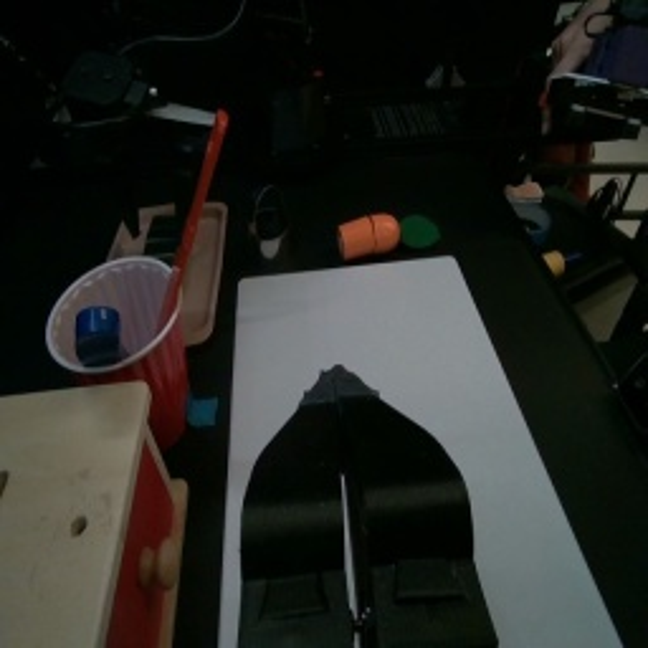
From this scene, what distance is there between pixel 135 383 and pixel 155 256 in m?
0.213

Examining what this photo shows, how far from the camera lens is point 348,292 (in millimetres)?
464

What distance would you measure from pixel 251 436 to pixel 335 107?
0.550m

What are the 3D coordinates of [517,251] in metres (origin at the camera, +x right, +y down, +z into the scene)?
(0.250, -0.077, 0.502)

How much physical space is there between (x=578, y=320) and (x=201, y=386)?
0.411 m

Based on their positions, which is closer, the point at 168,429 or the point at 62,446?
the point at 62,446

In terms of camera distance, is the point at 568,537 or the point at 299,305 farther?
the point at 299,305

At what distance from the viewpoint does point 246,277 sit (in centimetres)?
48.4

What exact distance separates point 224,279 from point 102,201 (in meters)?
0.263

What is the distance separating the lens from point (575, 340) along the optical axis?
0.417 metres

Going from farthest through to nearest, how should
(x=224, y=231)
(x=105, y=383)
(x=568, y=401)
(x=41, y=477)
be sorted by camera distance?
(x=224, y=231) → (x=568, y=401) → (x=105, y=383) → (x=41, y=477)

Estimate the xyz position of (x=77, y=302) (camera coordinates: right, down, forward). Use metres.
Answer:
(-0.198, -0.017, 0.309)

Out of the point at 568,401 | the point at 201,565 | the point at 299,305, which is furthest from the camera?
the point at 299,305

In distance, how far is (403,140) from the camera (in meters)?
0.657

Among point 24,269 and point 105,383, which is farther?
point 24,269

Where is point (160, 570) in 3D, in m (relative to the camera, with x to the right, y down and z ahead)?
(-0.099, 0.108, 0.233)

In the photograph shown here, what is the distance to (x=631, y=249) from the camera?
0.596 metres

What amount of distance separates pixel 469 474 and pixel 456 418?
1.72 inches

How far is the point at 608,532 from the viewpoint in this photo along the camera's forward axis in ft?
1.004

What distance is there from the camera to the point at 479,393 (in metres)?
0.381

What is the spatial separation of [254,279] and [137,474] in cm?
26.4

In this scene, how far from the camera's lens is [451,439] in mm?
355

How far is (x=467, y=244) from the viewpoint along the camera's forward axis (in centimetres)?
51.2
